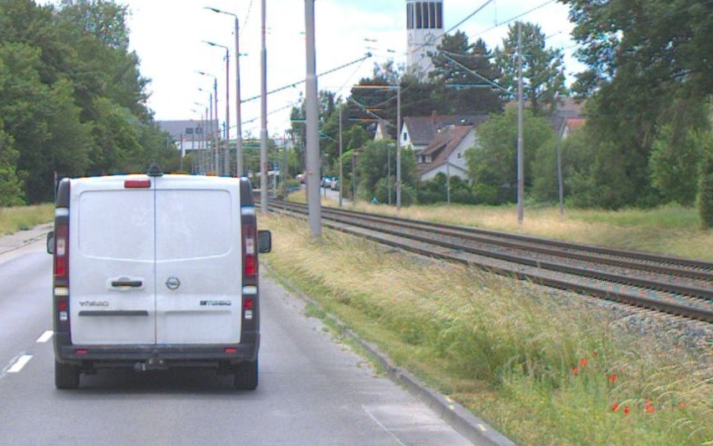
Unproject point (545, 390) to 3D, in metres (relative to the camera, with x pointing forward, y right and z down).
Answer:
(22.59, 1.48, 1.30)

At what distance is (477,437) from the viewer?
20733 mm

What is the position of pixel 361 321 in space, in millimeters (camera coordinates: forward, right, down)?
(38809, 73, 1321)

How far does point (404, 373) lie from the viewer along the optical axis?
28.8m

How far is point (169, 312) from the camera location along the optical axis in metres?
24.5

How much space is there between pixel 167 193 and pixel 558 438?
6452mm

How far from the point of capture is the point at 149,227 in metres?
24.5

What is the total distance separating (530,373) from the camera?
2312cm

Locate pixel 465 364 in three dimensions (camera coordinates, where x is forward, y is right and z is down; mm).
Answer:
(26749, 1015, 1306)

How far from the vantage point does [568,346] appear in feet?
76.8

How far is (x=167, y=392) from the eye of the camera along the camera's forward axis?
83.6 feet

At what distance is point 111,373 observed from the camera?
82.2ft

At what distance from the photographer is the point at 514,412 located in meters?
21.7
